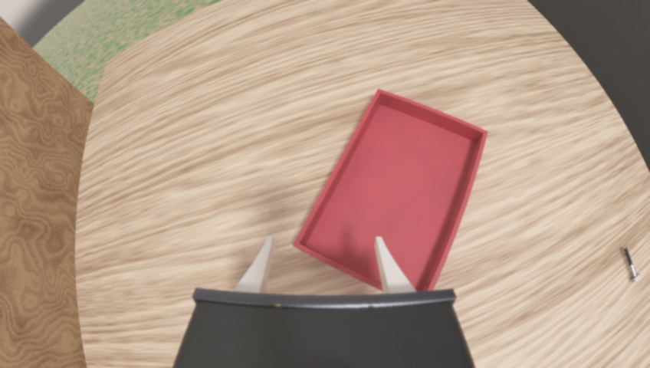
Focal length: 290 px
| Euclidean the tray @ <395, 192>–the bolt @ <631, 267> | 10.6 inches |
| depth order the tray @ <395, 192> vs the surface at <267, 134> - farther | the surface at <267, 134> |
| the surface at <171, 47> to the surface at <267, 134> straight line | 10.3 inches |
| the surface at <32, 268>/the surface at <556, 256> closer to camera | the surface at <556, 256> |
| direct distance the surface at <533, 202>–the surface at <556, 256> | 2.2 inches |
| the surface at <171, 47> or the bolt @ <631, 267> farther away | the surface at <171, 47> |
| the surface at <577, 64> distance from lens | 10.1 inches |
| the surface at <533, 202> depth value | 8.3 inches |
